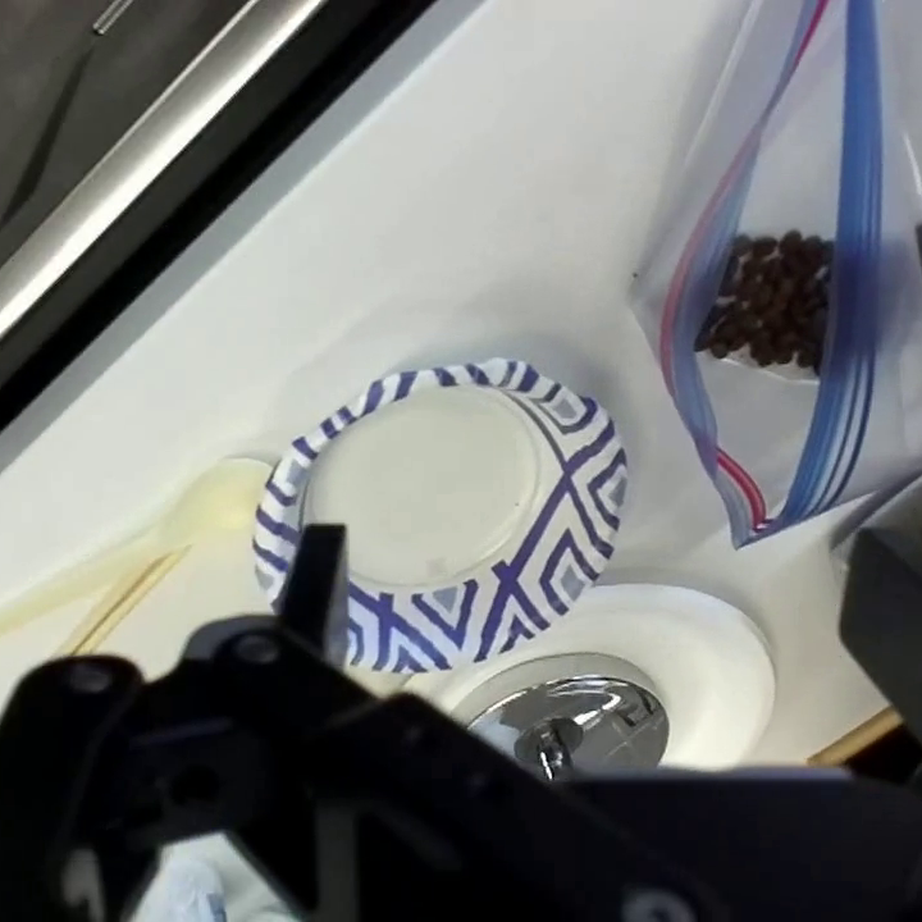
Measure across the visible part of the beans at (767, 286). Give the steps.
Physical span: about 5.4 cm
Endpoints: (758, 365), (773, 236)
Apparent span = sqrt((773 - 758)^2 + (365 - 236)^2) = 130 px
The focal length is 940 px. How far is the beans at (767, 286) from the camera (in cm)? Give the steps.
Distance = focal length * physical span / apparent span = 940 * 5.4 / 130 = 39.0 cm
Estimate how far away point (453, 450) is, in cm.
38.8
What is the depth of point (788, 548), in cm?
46.5
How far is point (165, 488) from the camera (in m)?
0.369
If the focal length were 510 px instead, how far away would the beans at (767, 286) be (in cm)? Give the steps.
Distance = focal length * physical span / apparent span = 510 * 5.4 / 130 = 21.2 cm
